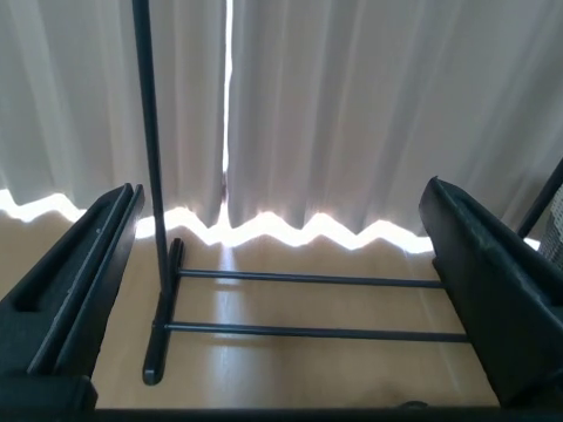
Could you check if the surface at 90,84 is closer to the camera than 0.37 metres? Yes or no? no
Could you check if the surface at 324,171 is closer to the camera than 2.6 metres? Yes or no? yes
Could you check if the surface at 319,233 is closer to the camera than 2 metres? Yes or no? yes
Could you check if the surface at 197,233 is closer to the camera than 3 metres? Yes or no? yes
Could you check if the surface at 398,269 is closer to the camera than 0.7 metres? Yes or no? no
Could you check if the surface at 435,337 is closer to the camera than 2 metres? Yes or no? yes
